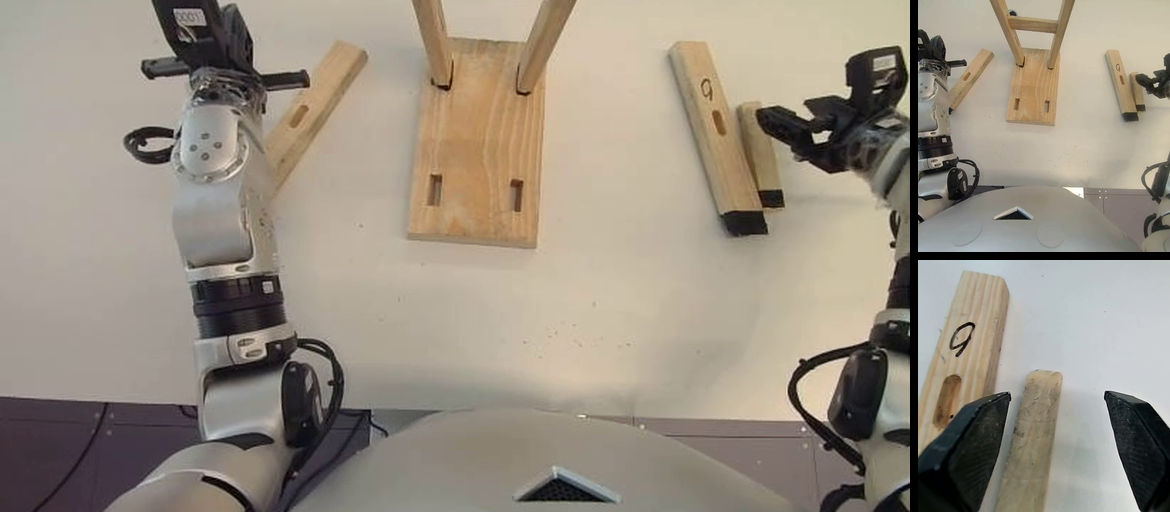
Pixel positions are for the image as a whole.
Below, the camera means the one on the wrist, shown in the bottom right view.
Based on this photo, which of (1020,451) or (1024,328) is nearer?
(1020,451)

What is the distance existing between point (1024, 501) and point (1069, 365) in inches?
3.84

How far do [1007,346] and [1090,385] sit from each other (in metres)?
0.08

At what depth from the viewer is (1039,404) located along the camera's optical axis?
0.11 metres

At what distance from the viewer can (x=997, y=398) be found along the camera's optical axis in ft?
0.28

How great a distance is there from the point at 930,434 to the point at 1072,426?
0.296ft

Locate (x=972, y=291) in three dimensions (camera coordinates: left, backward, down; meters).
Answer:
(0.061, -0.144, -0.080)

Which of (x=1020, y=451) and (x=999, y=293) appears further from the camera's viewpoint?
(x=999, y=293)

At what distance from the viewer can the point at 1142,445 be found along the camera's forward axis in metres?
0.06

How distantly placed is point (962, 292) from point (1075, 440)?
0.500ft

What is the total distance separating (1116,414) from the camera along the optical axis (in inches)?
3.23

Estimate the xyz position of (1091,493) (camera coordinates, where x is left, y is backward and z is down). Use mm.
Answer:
(-30, -99, 69)

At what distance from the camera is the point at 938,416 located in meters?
0.11

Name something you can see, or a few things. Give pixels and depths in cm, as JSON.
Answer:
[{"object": "crossbar", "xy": [1035, 435], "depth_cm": 10.2}]

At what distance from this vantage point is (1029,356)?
0.450 ft

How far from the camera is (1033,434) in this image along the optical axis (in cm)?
10.3

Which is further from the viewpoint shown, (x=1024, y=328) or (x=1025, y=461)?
(x=1024, y=328)

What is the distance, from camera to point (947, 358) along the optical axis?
122mm
